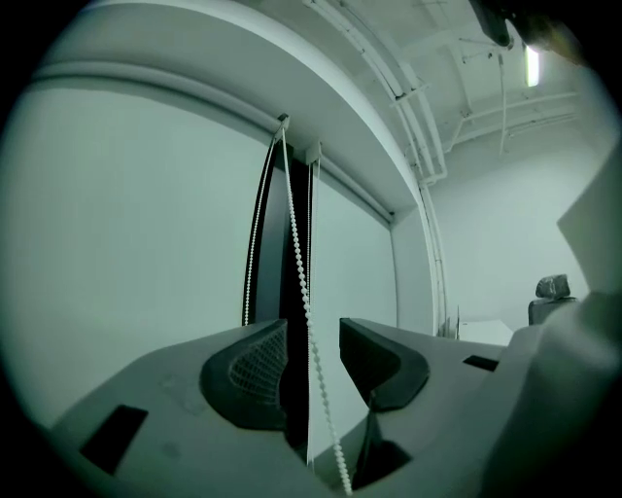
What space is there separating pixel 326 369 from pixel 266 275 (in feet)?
1.041

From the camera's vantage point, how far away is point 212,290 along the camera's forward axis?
22.1 cm

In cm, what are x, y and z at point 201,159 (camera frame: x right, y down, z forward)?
(-23.2, -18.5, 23.5)

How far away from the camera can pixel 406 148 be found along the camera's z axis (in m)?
1.369

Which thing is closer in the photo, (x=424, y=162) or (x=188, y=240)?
(x=188, y=240)

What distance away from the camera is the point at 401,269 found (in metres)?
0.803

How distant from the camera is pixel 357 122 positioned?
366 mm

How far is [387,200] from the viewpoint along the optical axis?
2.508 ft

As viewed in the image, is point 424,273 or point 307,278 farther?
point 424,273

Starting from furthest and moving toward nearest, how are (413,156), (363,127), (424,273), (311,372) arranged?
1. (413,156)
2. (424,273)
3. (363,127)
4. (311,372)

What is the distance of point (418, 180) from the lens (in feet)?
5.613

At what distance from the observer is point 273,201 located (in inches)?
15.00

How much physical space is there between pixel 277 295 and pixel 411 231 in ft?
2.813

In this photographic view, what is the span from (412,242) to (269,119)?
0.916 meters

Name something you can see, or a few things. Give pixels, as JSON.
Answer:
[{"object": "white bead chain", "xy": [299, 262]}]

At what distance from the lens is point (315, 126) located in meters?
0.391

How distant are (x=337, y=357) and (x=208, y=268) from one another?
0.429 m

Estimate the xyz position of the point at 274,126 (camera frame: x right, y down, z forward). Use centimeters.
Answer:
(-11.2, -35.0, 34.8)
